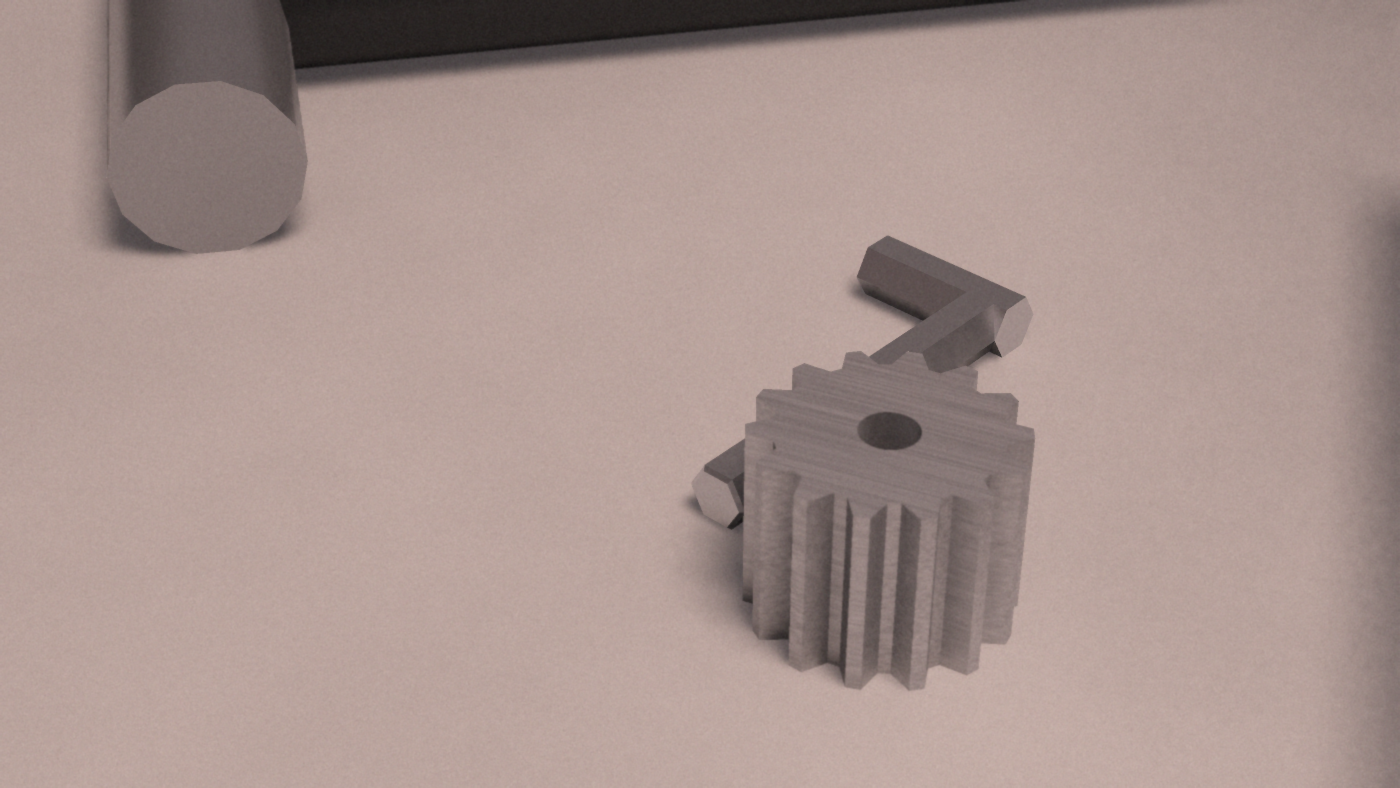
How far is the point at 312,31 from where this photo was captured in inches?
13.63

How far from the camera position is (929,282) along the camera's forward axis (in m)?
0.30

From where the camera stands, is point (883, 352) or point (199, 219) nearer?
point (883, 352)

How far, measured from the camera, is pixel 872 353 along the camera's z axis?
0.969 ft

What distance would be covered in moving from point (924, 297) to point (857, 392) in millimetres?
53

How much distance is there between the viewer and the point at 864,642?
0.783ft

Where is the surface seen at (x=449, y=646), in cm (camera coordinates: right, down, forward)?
(-2.8, 2.8, 24.8)

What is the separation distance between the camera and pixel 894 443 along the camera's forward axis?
0.808 ft

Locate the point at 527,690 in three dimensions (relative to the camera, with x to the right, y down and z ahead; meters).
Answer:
(-0.019, 0.032, 0.242)

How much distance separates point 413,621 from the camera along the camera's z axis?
0.825 ft

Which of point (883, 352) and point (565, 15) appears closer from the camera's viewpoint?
point (883, 352)

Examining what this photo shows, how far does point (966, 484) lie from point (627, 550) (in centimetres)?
4.7

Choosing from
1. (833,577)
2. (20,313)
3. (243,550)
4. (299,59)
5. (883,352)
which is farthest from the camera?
(299,59)

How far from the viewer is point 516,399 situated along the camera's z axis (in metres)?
0.29

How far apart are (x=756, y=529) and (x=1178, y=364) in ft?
0.26

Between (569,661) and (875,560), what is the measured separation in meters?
0.04

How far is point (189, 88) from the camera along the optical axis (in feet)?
0.99

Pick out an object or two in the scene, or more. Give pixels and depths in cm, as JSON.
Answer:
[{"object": "gear", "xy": [885, 518], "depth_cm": 23.2}]
